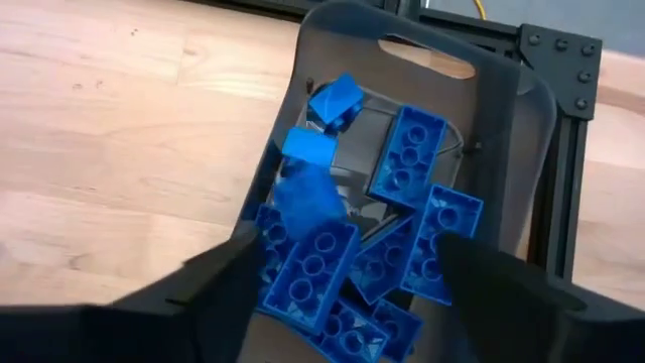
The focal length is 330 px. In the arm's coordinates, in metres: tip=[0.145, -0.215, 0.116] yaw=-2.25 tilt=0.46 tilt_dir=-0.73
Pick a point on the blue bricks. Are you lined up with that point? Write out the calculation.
Blue bricks: at (333, 272)
Spot straight below the gripper: (339, 229)
Gap right in the image: about -0.004 m
Gap up in the image: about -0.024 m
Image right, in the arm's axes = (cos(yaw), sin(yaw)) = (cos(-2.25), sin(-2.25)) = (-0.628, -0.778)
Image up, in the arm's axes = (-sin(yaw), cos(yaw)) = (0.778, -0.628)
Move = gap right * image right + gap up * image up = -0.004 * (-0.628, -0.778) + (-0.024) * (0.778, -0.628) = (-0.016, 0.018) m
New position = tip + move = (0.145, -0.215) + (-0.016, 0.018) = (0.129, -0.197) m
Length of the move = sqrt((-0.016)^2 + 0.018^2) = 0.024 m
Lined up (within 0.02 m)? 0.024 >= 0.02, so no
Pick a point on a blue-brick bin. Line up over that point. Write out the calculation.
Blue-brick bin: at (524, 120)
Spot straight below the gripper: (339, 229)
Gap right in the image: about 0.118 m
Gap up in the image: about 0.067 m
Image right, in the arm's axes = (cos(yaw), sin(yaw)) = (cos(-2.25), sin(-2.25)) = (-0.628, -0.778)
Image up, in the arm's axes = (-sin(yaw), cos(yaw)) = (0.778, -0.628)
Move = gap right * image right + gap up * image up = 0.118 * (-0.628, -0.778) + 0.067 * (0.778, -0.628) = (-0.022, -0.134) m
New position = tip + move = (0.145, -0.215) + (-0.022, -0.134) = (0.123, -0.349) m
Length of the move = sqrt((-0.022)^2 + (-0.134)^2) = 0.136 m
Lined up to begin with (within 0.02 m)? 0.136 >= 0.02, so no
